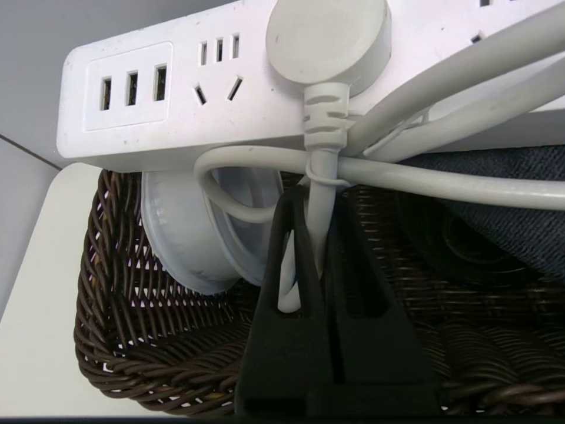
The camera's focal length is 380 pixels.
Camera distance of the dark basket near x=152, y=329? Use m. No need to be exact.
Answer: 0.20
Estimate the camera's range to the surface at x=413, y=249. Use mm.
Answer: 227
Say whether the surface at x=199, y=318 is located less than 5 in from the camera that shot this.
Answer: Nope.
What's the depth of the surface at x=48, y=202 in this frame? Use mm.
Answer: 402
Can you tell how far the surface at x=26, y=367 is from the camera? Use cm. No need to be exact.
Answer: 32
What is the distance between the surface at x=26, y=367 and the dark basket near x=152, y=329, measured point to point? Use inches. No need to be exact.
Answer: 8
